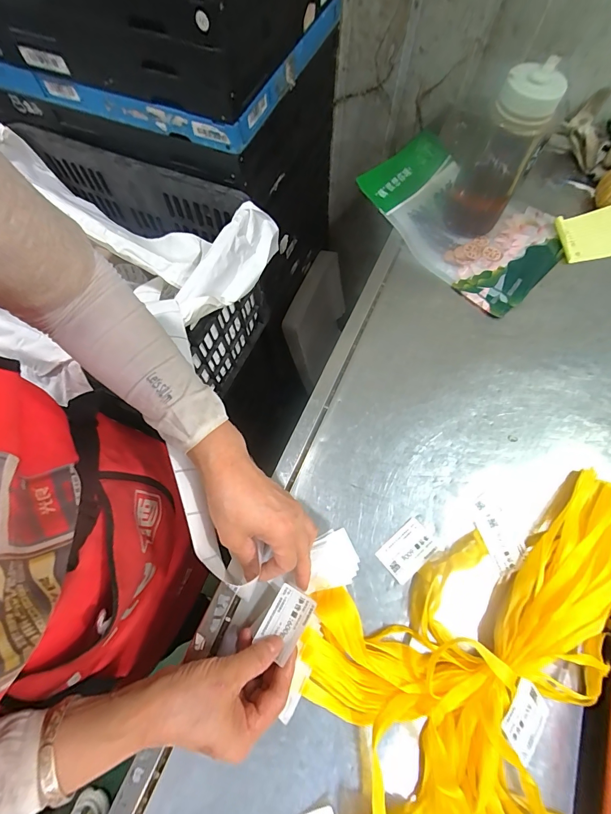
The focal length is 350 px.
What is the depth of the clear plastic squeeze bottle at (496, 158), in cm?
48.8
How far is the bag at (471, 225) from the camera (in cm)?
55.3
